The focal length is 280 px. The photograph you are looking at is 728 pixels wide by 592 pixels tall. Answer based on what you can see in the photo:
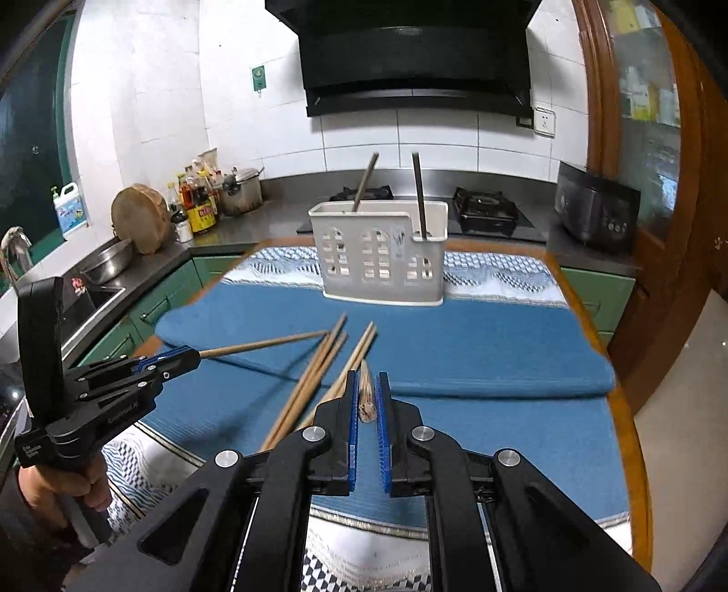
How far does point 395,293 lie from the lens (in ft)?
1.37

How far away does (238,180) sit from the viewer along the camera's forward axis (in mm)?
1021

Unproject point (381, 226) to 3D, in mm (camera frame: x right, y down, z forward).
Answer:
(24, -110, 358)

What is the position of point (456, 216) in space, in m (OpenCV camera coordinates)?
(0.305, -0.304, 0.842)

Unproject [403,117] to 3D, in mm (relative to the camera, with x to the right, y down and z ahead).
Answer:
(166, -779, 931)

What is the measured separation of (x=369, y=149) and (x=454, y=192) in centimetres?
40.5

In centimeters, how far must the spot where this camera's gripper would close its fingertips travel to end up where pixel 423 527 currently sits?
16.0

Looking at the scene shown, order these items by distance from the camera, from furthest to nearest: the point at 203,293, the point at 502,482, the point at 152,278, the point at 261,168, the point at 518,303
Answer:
1. the point at 261,168
2. the point at 152,278
3. the point at 203,293
4. the point at 518,303
5. the point at 502,482

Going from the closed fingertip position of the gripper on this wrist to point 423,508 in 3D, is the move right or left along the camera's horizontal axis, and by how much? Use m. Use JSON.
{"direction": "right", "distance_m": 0.051}

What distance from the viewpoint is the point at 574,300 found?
1.317 feet

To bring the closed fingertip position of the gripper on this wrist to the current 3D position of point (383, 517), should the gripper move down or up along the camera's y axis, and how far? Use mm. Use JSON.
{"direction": "down", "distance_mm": 139}

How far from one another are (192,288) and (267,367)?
80.5cm

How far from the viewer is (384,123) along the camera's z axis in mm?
964

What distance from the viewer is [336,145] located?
3.490 ft

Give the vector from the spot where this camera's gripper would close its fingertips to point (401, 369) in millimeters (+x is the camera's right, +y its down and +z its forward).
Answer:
(43, 31, 188)

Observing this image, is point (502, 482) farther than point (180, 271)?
No

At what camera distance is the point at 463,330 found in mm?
363

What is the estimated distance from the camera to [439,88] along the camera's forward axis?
784 millimetres

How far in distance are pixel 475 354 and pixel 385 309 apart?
15.1 centimetres

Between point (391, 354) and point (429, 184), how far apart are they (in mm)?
951

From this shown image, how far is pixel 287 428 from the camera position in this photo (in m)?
0.27

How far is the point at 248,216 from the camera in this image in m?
1.08

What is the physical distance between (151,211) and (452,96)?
1.21 meters

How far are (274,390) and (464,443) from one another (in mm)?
223

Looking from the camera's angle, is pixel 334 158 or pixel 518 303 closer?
pixel 518 303

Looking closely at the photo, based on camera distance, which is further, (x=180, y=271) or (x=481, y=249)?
(x=180, y=271)

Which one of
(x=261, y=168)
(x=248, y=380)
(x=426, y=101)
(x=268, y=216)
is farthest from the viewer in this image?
(x=261, y=168)
